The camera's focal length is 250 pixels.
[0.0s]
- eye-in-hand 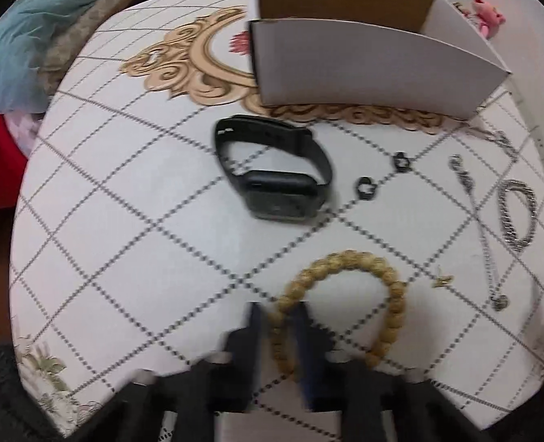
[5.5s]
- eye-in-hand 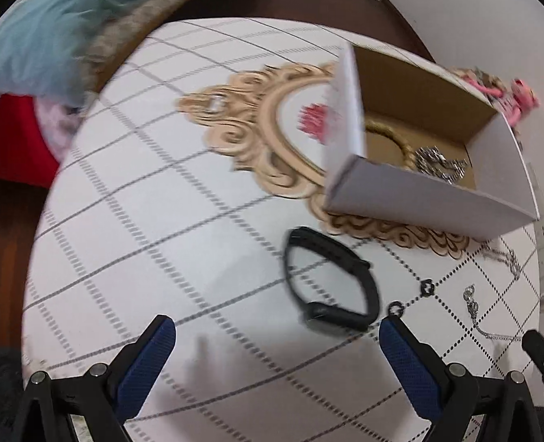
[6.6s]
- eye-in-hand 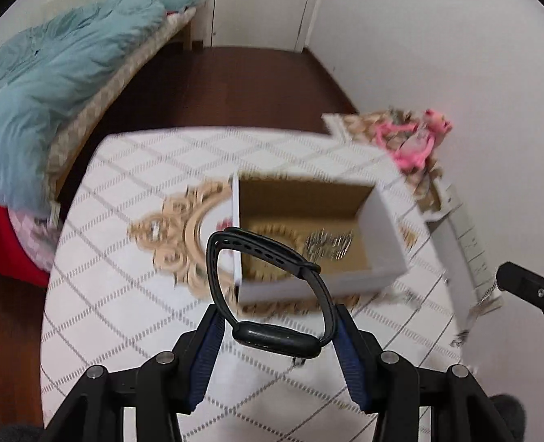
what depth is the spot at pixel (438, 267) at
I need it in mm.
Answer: 325
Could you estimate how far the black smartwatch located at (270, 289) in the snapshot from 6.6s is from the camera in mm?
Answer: 219
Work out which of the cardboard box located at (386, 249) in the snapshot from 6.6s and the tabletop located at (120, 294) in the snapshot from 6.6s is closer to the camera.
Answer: tabletop
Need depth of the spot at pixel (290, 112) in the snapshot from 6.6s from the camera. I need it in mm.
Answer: 1308
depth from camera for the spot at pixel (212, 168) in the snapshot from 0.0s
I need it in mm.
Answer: 147
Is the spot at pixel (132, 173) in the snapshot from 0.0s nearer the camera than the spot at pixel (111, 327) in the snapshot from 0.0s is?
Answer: No
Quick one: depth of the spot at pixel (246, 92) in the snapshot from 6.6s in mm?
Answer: 1379
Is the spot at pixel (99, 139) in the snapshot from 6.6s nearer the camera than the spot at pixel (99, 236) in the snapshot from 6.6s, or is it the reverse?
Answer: spot at pixel (99, 236) in the snapshot from 6.6s
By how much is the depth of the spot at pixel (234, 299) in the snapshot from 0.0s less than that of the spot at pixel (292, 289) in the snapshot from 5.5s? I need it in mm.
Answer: 30
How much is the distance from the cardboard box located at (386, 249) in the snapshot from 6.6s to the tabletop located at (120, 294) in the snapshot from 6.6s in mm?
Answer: 314
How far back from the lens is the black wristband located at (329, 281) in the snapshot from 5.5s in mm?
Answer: 159
